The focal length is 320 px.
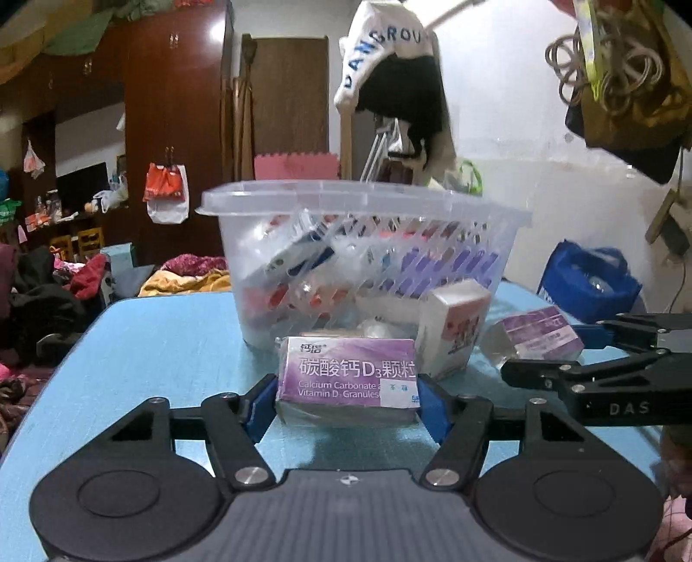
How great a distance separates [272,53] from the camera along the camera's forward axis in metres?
2.191

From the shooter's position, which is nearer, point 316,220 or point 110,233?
point 316,220

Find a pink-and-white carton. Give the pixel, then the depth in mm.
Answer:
[454, 328], 202 mm

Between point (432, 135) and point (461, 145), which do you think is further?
point (432, 135)

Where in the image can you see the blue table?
(143, 346)

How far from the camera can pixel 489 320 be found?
0.341 m

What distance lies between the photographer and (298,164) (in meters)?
2.617

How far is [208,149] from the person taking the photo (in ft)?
6.584

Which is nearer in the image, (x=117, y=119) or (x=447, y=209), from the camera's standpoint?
(x=447, y=209)

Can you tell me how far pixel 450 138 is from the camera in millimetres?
1203

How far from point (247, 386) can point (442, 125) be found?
140.3cm

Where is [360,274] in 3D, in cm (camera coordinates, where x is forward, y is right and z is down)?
(24.5, 1.1, -2.4)

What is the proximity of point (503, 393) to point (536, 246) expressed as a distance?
82.2 cm

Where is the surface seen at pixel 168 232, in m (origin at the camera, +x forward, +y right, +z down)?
(2.161, -1.357, -0.566)

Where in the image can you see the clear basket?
(358, 202)

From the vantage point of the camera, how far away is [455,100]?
43.44 inches

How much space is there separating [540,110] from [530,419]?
1025mm

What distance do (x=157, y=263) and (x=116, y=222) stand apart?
49.6 centimetres

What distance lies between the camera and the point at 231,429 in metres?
0.081

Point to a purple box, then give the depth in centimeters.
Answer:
(348, 378), 13.3 centimeters

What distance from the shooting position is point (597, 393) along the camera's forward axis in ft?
0.349
